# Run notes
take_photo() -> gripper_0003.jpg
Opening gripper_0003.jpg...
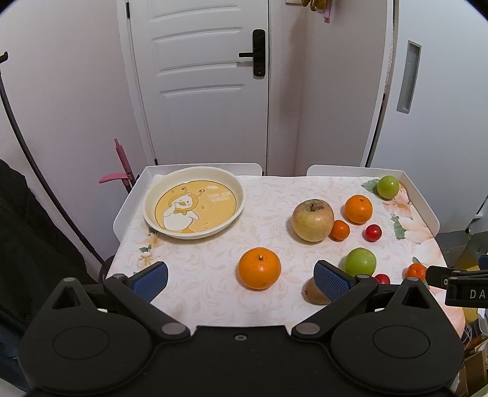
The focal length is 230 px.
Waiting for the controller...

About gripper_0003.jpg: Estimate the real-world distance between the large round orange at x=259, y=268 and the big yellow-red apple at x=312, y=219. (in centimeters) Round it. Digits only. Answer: 12
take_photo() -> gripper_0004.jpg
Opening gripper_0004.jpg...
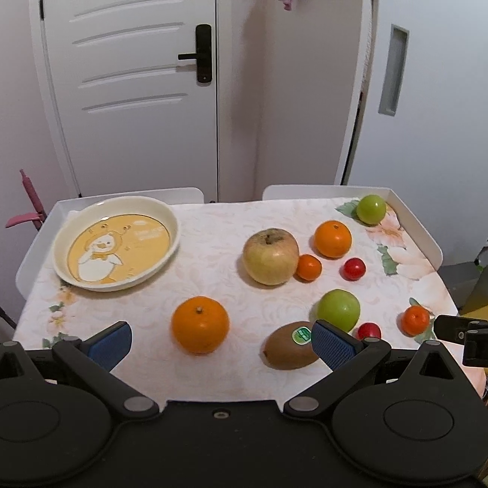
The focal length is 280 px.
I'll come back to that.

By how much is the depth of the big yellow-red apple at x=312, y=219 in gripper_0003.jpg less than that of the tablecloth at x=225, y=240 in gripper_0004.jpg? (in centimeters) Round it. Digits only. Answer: 8
